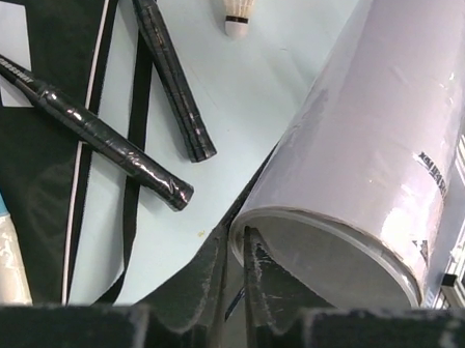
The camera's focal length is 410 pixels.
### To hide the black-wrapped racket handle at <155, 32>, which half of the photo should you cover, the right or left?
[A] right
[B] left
[B]

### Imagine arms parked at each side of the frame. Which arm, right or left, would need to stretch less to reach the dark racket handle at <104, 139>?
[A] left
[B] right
[A]

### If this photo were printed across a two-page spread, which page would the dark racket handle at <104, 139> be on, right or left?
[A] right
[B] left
[B]

